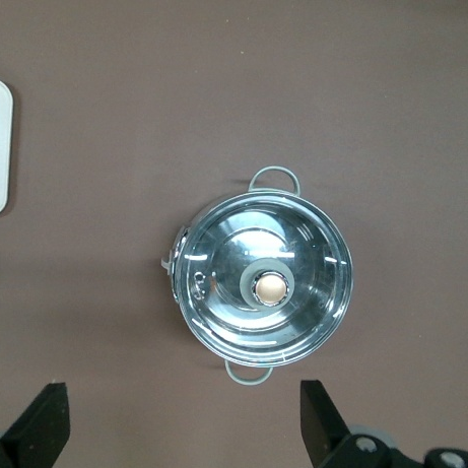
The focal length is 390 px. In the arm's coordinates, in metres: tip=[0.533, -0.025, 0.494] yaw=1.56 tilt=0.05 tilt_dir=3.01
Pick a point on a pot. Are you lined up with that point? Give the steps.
Pot: pixel (259, 268)
Where the gripper would land: (199, 266)
Error right in the picture ~ 0.078 m
Error up in the picture ~ 0.006 m
Picture right, in the arm's axes = (cos(yaw), sin(yaw)) = (cos(1.56), sin(1.56)) = (0.011, 1.000)
Picture up, in the arm's axes = (-sin(yaw), cos(yaw)) = (-1.000, 0.011)
Move = error right * picture right + error up * picture up = 0.078 * (0.011, 1.000) + 0.006 * (-1.000, 0.011) = (-0.005, 0.078) m
Target = tip + move = (0.533, -0.025) + (-0.005, 0.078) = (0.528, 0.053) m
Distance to move = sqrt((-0.005)**2 + 0.078**2) = 0.078 m
Lined up (within 0.02 m)? 0.078 >= 0.02, so no
